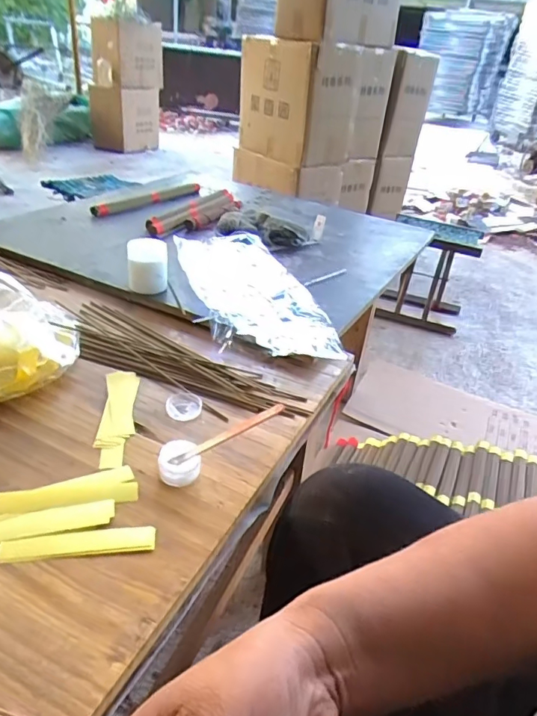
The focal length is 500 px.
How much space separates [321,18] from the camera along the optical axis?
1.806m

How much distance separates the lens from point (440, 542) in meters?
0.273

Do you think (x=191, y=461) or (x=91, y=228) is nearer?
(x=191, y=461)

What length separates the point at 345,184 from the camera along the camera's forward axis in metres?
2.039

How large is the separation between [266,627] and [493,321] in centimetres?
174.5

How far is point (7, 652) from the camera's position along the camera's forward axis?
31.1 centimetres

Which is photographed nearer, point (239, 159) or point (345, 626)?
point (345, 626)

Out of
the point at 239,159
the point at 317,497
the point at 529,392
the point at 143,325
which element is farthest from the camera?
the point at 239,159

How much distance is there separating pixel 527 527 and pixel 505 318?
5.568 feet

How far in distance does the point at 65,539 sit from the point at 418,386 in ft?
3.653

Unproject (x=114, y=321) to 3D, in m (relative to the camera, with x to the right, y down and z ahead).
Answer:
(-0.207, -0.050, 0.668)

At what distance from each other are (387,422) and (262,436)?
749 millimetres

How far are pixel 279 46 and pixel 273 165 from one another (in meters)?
0.451

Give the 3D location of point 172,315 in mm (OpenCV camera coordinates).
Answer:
(-133, -60, 687)

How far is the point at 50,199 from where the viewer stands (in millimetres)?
2567

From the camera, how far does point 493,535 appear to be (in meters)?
0.269

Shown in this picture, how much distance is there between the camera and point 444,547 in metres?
0.269

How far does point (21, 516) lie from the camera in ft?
1.292

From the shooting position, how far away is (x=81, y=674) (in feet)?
0.999

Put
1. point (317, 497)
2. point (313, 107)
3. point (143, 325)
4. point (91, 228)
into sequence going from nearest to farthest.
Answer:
point (317, 497), point (143, 325), point (91, 228), point (313, 107)

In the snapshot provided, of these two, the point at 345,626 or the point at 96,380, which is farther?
the point at 96,380

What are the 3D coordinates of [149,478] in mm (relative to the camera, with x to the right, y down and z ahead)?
(-107, 109, 446)

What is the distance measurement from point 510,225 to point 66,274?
8.203 ft
